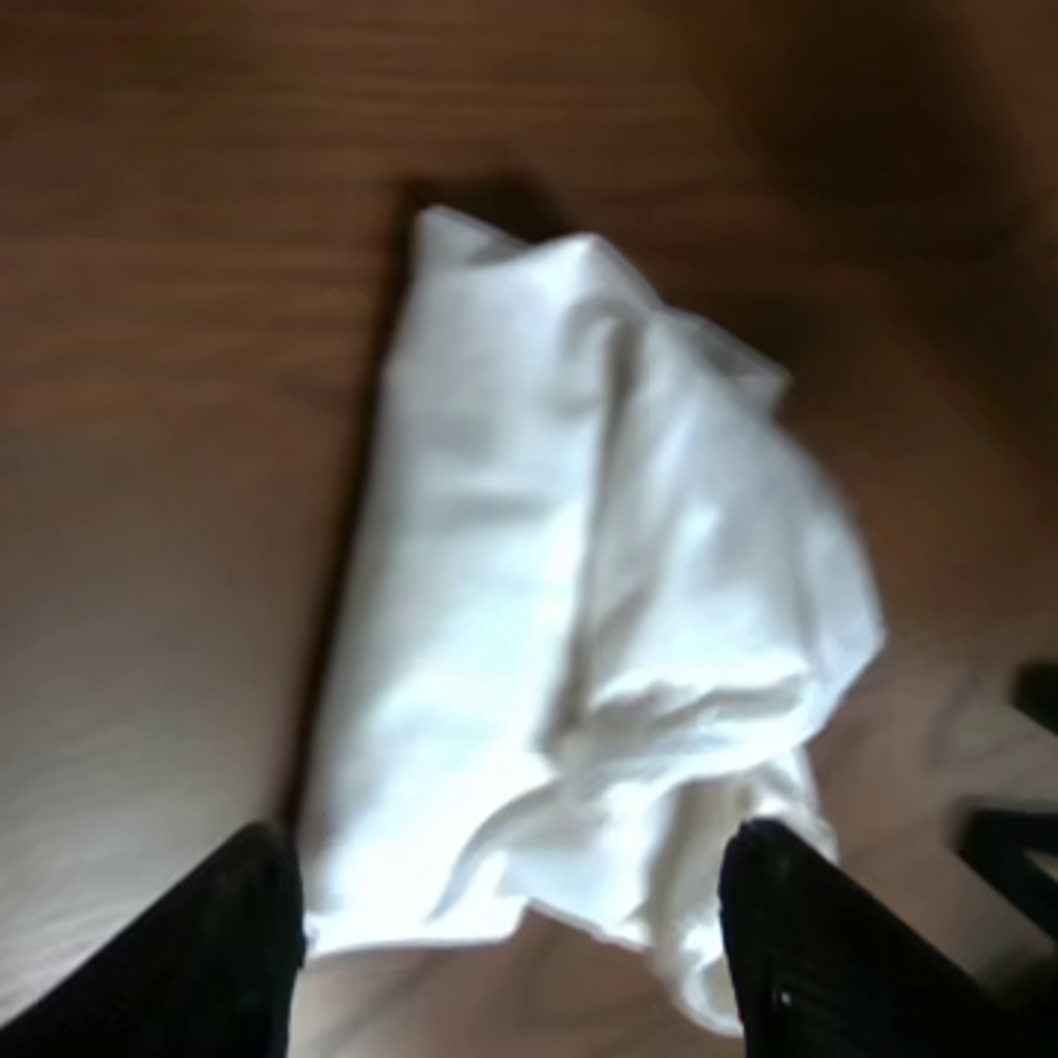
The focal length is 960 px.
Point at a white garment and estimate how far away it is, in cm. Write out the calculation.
Pixel: (609, 621)
Edges: (554, 915), (670, 309)
Apparent size = sqrt((670 - 554)**2 + (915 - 309)**2) = 617 px
Physical size ~ 18.8 cm
Depth = focal length * physical size / apparent size = 960 * 18.8 / 617 = 29.3 cm
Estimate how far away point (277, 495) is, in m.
0.277
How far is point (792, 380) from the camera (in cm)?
37.9
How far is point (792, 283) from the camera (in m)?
0.374
